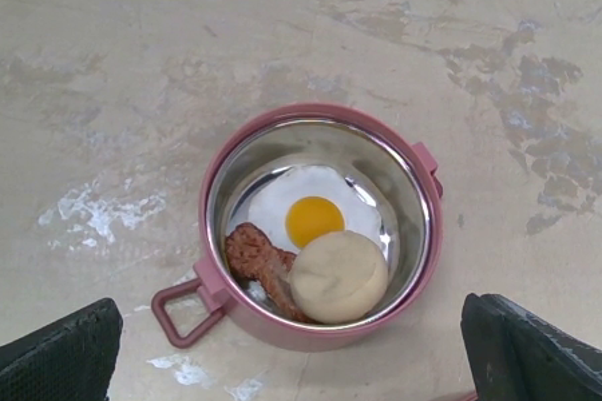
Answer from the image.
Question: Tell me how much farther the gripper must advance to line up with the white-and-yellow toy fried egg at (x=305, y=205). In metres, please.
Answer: 0.182 m.

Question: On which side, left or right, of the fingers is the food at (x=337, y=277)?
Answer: Right.

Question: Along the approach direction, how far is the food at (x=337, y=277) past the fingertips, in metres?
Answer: 0.108 m.

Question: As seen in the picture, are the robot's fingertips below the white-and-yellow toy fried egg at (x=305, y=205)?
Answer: Yes.

